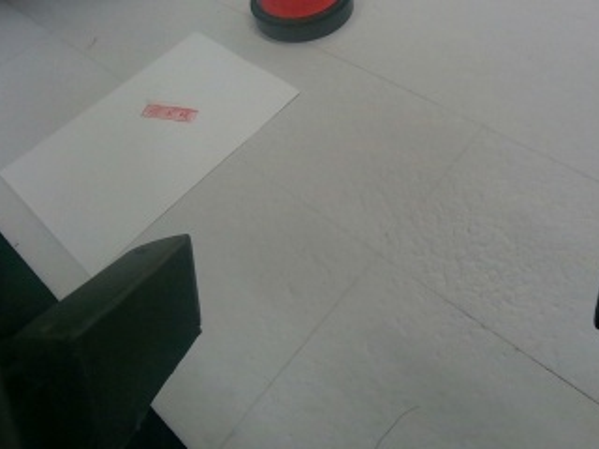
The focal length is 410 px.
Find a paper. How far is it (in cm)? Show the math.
Position in the image: (109, 173)
Edge pixels: (45, 225), (235, 56)
Apparent size = √((235 - 45)² + (225 - 56)²) = 254 px
Real size ≈ 14.7 cm
Depth = focal length × real size / apparent size = 410 × 14.7 / 254 = 23.7 cm
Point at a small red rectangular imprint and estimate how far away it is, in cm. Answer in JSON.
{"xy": [156, 111], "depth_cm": 24.5}
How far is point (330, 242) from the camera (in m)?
0.19
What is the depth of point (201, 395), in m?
0.16
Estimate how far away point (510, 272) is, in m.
0.17
